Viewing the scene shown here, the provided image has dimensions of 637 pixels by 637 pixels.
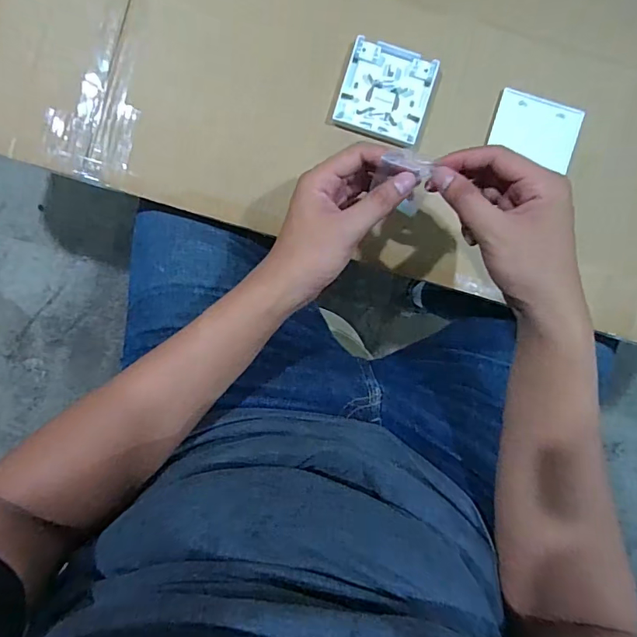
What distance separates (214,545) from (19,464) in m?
0.162

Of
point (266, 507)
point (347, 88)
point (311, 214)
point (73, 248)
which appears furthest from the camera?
point (73, 248)

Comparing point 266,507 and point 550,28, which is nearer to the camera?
point 266,507

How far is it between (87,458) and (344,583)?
0.199m

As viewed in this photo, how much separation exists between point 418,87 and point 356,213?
20.8cm

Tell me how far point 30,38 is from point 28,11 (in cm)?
2.7

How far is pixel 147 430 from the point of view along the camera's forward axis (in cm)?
35.6

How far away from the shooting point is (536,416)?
0.360 m

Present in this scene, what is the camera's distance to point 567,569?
1.180 feet

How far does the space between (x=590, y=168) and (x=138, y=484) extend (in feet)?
1.679

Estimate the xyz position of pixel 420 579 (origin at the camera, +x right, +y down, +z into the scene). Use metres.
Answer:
(0.064, 0.162, 0.308)

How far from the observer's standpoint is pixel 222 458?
0.365 m

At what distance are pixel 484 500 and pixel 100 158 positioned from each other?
49.2cm

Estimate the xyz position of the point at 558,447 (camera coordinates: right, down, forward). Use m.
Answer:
(0.174, 0.092, 0.350)

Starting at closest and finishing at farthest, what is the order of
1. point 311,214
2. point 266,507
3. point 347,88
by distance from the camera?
point 266,507 < point 311,214 < point 347,88

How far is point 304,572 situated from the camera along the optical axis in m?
0.283

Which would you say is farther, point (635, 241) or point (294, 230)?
point (635, 241)

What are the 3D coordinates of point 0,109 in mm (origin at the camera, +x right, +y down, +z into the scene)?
(-326, -216, 461)

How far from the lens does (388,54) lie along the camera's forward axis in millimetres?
451

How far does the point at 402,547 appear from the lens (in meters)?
0.320

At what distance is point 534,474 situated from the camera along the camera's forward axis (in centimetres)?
36.6

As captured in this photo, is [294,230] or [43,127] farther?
[43,127]

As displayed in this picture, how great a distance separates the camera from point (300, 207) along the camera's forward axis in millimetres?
354
